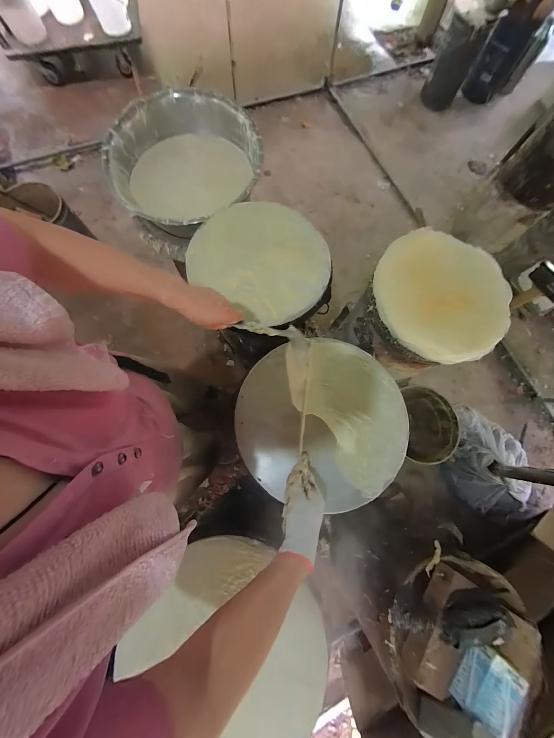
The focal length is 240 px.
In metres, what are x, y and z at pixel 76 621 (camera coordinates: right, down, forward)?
(-0.137, 0.172, 0.167)

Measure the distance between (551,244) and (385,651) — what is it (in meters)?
2.304

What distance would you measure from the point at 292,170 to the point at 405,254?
61.50 inches

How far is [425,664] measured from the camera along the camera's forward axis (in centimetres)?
50.2

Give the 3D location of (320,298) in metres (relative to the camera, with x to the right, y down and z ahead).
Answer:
(0.117, -0.190, 0.657)

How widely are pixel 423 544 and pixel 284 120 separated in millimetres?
2683

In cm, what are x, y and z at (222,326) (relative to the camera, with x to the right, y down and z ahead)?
(-10.7, -8.4, 47.9)

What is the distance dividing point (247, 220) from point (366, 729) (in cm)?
140.3

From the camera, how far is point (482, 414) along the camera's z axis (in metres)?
1.321

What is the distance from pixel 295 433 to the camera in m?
0.555

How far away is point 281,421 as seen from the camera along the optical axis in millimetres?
568

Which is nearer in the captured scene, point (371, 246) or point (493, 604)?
point (493, 604)

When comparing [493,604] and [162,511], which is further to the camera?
[493,604]

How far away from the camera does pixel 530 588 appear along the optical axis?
2.512 feet

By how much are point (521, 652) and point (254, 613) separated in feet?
2.139

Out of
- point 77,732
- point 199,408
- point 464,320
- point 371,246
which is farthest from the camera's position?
point 371,246

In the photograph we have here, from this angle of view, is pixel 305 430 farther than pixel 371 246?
No

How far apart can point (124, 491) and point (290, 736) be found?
54.8 centimetres

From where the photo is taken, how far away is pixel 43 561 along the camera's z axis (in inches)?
6.21

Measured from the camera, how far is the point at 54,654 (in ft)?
0.500

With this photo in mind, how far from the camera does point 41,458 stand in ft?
0.637

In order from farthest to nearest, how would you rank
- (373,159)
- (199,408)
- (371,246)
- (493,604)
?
1. (373,159)
2. (371,246)
3. (199,408)
4. (493,604)

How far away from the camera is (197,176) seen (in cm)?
97.6
